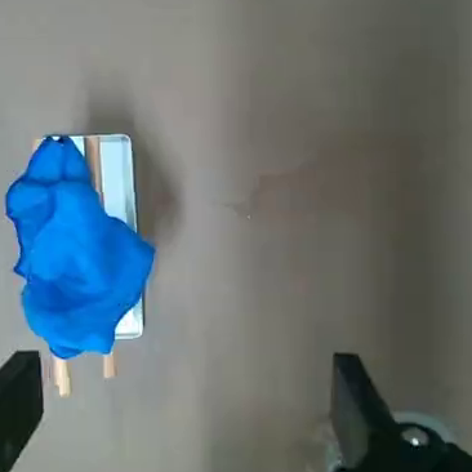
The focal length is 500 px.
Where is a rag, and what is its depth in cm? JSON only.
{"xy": [74, 250], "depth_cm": 42.5}
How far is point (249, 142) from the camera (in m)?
0.581
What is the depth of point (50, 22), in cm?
54.8
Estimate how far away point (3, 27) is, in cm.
54.6
